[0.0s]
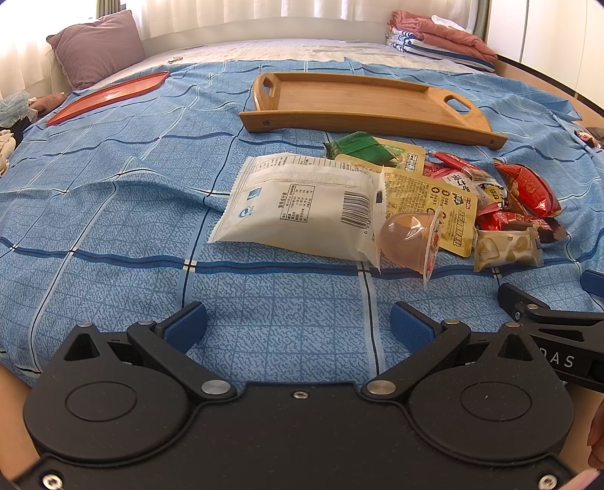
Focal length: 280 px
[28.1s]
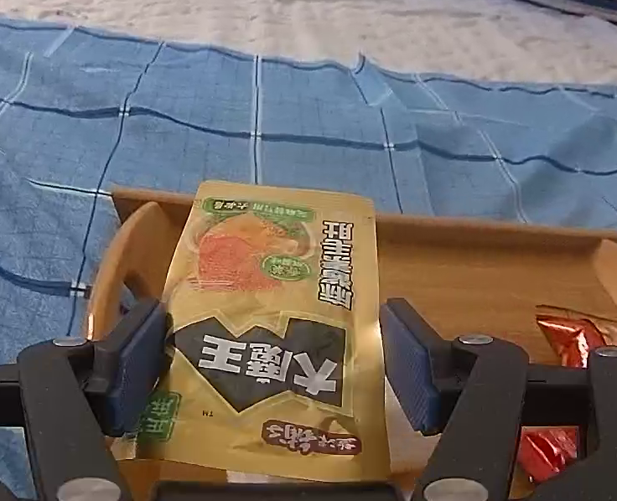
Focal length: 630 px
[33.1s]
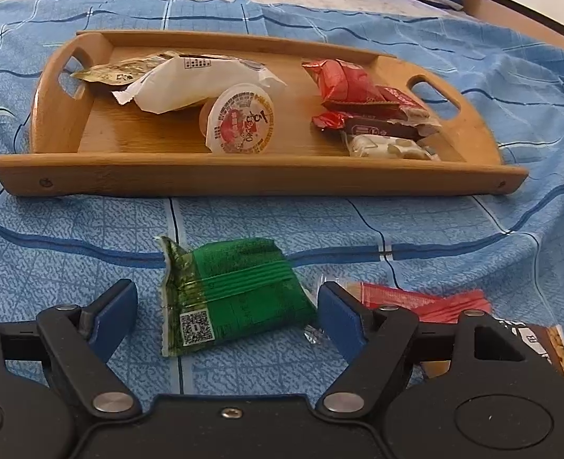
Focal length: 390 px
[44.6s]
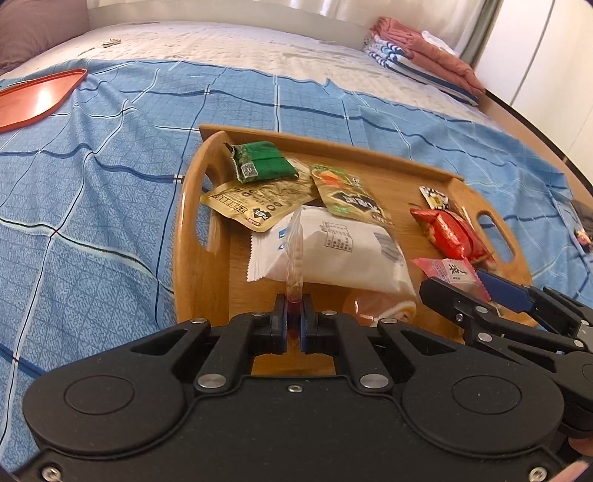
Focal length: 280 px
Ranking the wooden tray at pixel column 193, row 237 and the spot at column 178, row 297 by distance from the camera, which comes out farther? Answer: the wooden tray at pixel column 193, row 237
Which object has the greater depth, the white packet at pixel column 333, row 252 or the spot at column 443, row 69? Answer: the spot at column 443, row 69
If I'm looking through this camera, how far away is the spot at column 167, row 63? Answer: The depth is 45.3 cm.
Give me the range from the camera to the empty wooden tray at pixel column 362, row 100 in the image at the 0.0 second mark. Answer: Close to 40.5 cm.
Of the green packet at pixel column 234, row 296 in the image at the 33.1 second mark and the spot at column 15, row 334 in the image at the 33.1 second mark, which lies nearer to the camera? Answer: The spot at column 15, row 334 in the image at the 33.1 second mark is closer to the camera.
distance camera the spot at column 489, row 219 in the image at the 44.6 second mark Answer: Estimated at 30.9 cm.
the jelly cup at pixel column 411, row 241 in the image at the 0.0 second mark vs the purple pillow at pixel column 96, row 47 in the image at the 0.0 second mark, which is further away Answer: Probably the purple pillow.
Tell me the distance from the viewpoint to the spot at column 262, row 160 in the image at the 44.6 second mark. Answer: I'd estimate 23.4 cm.
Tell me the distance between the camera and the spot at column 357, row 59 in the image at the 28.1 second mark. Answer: 69.0 cm.
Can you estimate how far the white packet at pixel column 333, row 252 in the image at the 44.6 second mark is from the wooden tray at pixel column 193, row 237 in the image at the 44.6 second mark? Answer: I'd say 8.3 cm.
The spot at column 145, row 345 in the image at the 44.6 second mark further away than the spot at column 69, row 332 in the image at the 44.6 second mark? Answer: no
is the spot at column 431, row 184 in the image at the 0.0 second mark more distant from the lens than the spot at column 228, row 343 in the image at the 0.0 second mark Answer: yes
